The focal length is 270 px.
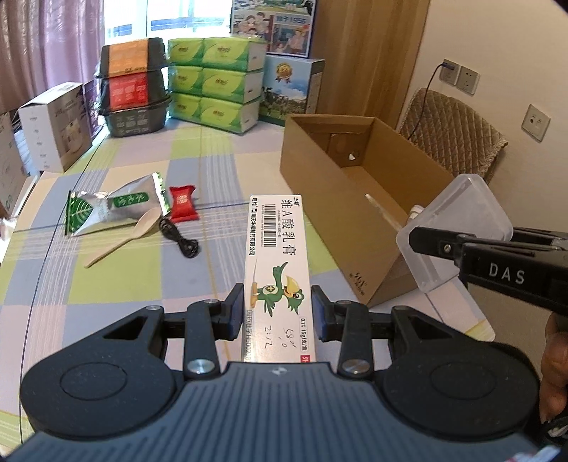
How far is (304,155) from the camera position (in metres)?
0.415

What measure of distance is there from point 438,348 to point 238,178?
19.09 inches

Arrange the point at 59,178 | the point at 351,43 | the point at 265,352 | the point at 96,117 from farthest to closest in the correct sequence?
the point at 351,43 → the point at 96,117 → the point at 59,178 → the point at 265,352

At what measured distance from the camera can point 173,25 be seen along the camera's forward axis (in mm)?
1242

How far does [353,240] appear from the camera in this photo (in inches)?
12.84

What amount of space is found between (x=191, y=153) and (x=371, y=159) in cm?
40.9

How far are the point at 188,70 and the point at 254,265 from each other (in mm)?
646

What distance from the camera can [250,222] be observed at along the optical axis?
0.566 ft

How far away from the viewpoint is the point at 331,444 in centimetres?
3.6

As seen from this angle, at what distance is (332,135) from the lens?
1.677 ft

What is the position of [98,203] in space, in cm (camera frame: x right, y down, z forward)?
(-29.2, -3.6, 35.5)

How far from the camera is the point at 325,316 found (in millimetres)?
104

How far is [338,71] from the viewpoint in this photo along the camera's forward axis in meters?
0.776

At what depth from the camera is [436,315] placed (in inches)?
12.64

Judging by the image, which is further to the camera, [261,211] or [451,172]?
[451,172]

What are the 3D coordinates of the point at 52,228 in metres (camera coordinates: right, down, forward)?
(-0.412, 0.005, 0.349)

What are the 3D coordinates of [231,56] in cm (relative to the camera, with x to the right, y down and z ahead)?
(-11.1, -39.4, 52.0)

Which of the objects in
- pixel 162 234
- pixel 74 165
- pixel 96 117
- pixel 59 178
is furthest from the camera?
pixel 96 117

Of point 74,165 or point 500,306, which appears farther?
point 500,306

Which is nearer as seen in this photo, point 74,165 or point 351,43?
point 74,165

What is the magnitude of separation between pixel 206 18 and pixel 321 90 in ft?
3.890

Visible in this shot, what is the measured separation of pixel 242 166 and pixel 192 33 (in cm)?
146.6

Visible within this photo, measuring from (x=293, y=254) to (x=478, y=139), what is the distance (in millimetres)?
816
